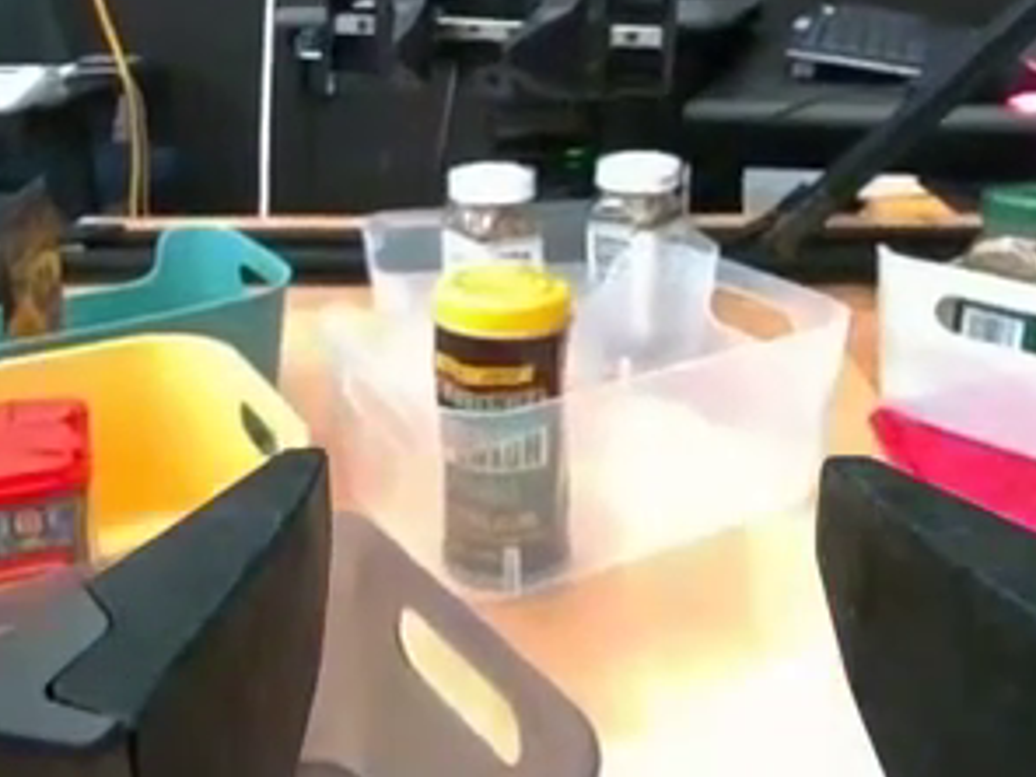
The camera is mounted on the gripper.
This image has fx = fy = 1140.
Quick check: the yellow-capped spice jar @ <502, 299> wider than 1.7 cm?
yep
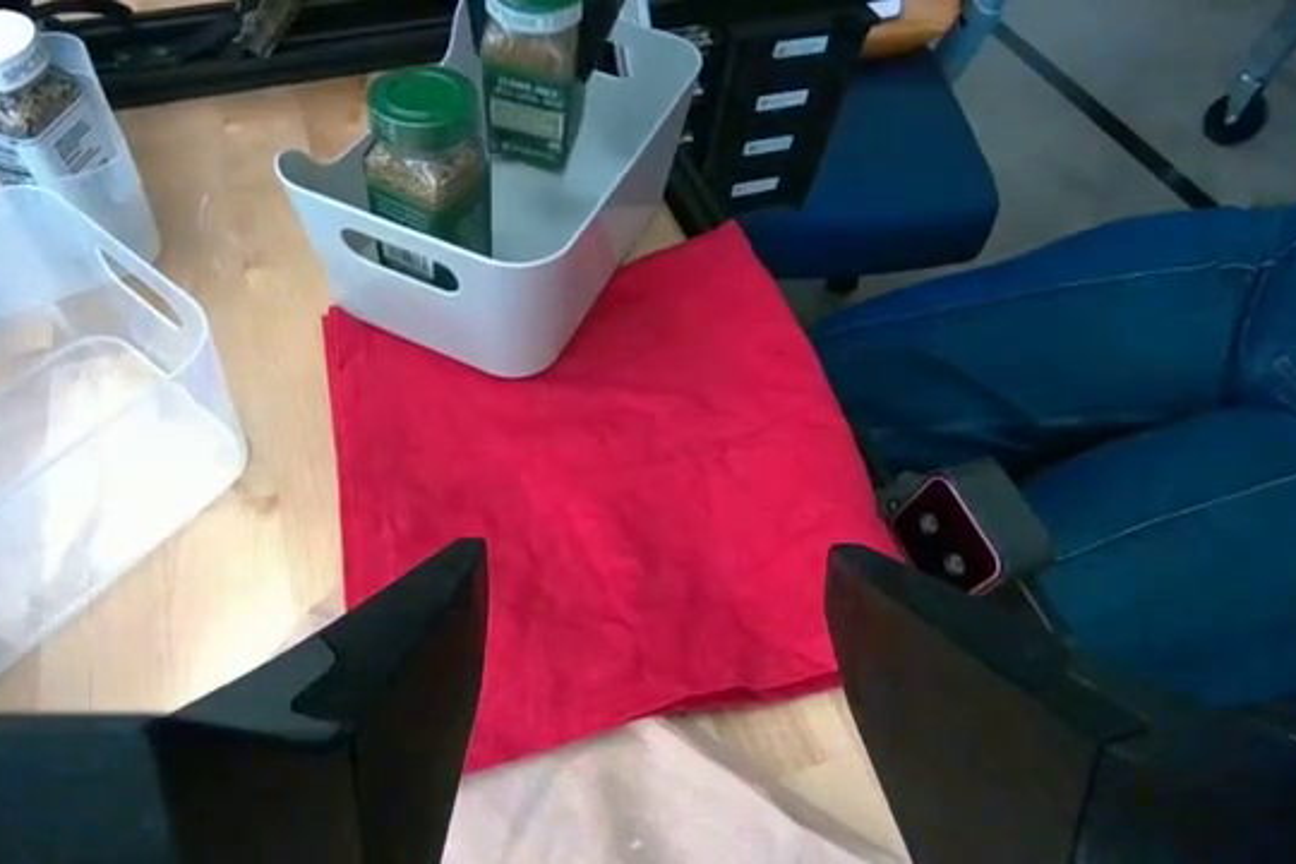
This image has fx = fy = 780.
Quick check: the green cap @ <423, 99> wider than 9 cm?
nope
